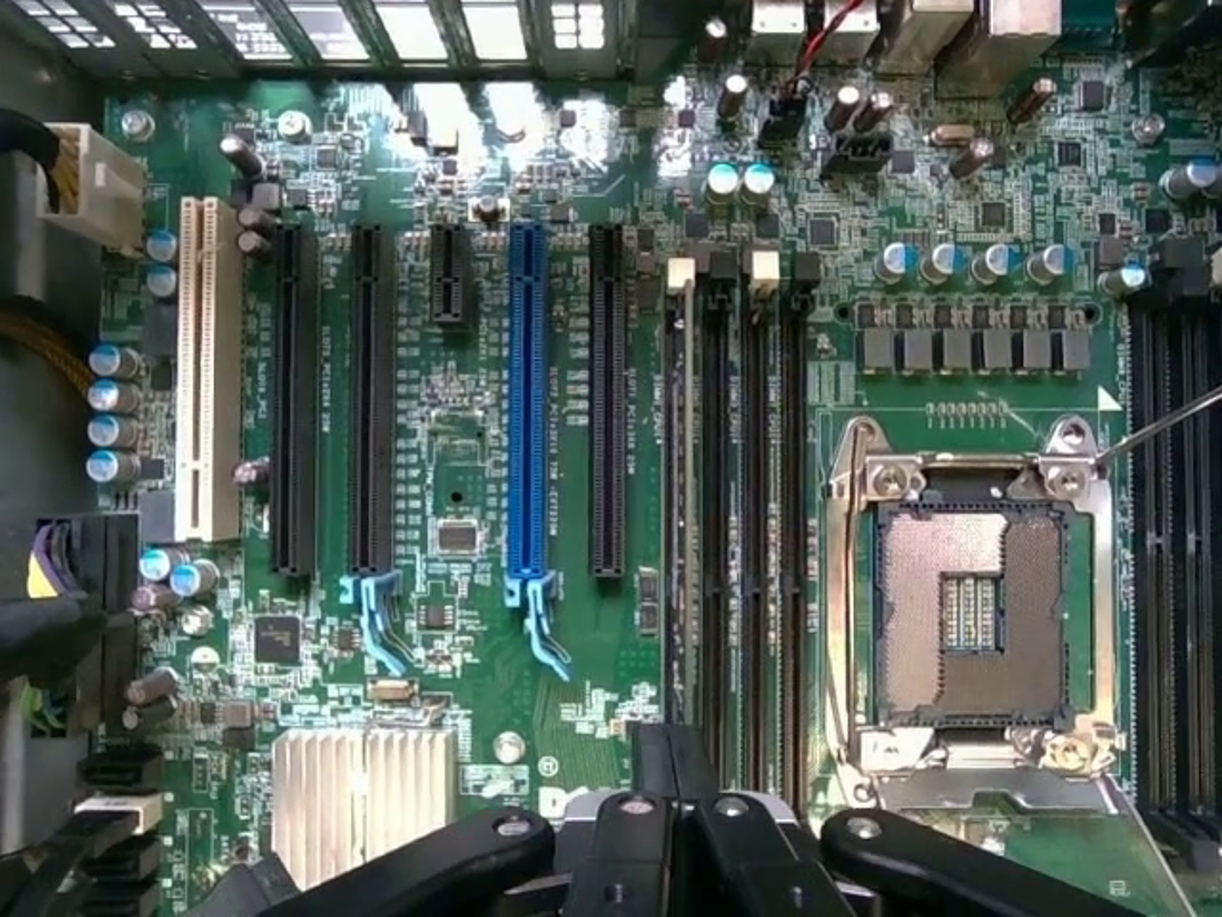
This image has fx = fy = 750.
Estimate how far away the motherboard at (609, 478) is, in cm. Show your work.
True size ~ 27.3 cm
Edges: (96, 478), (1144, 480)
Size in pixels = sqrt((1144 - 96)**2 + (480 - 478)**2) = 1048 px
Depth = focal length * true size / size in pixels = 750 * 27.3 / 1048 = 19.5 cm
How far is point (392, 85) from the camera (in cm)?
20.1
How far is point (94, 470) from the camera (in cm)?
18.9
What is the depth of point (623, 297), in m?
0.198
